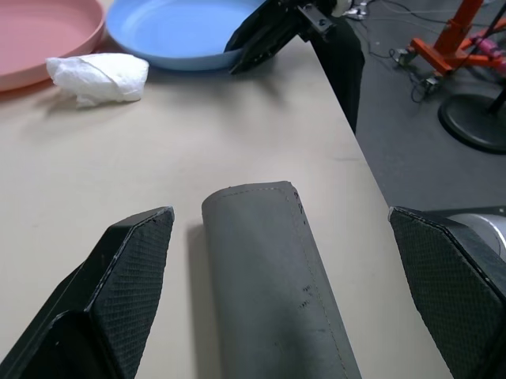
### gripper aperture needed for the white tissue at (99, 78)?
Just about 4.1 cm.

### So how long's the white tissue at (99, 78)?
Roughly 7.3 cm.

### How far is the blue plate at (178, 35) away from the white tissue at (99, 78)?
My estimate is 13.1 cm.

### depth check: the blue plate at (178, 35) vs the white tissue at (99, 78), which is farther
Farther: the blue plate

